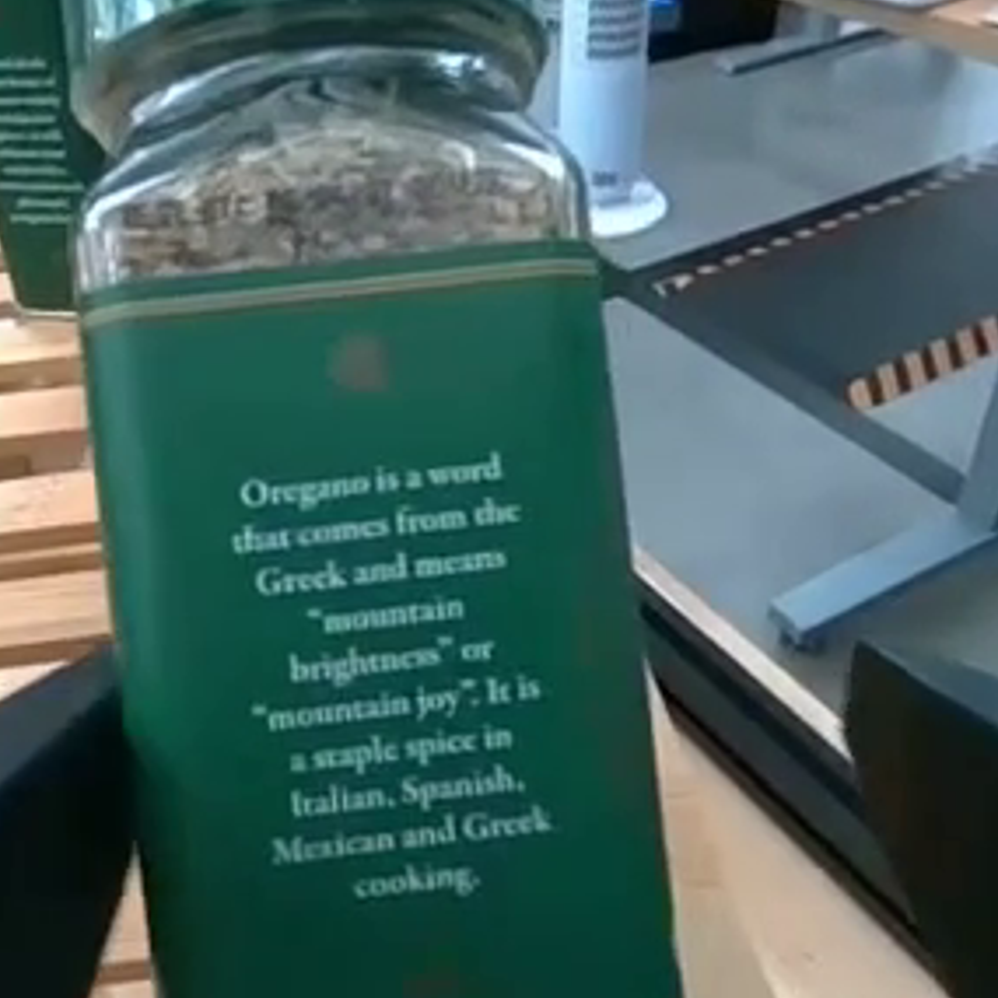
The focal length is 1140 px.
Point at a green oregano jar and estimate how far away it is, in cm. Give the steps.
Pixel: (348, 520)
Edges: (110, 551), (621, 492)
Span in the image = √((621 - 110)² + (551 - 492)²) = 514 px
True span ≈ 4.0 cm
Depth = focal length · true span / span in the image = 1140 · 4.0 / 514 = 8.9 cm
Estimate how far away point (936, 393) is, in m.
1.878
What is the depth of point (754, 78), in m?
3.090
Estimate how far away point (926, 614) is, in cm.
150.7
